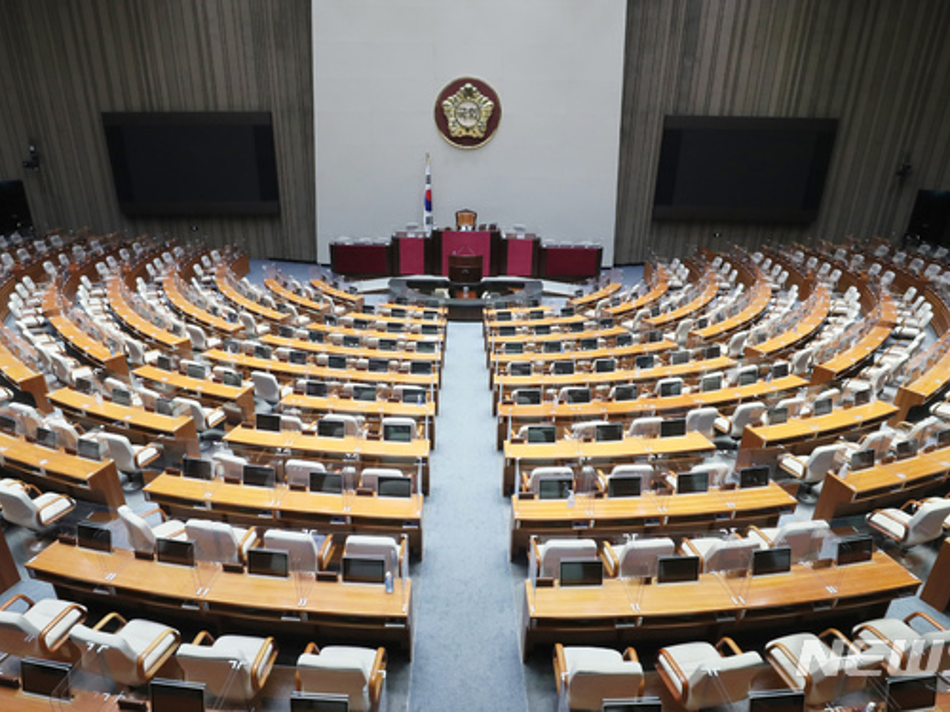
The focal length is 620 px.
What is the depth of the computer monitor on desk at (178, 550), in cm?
601.6
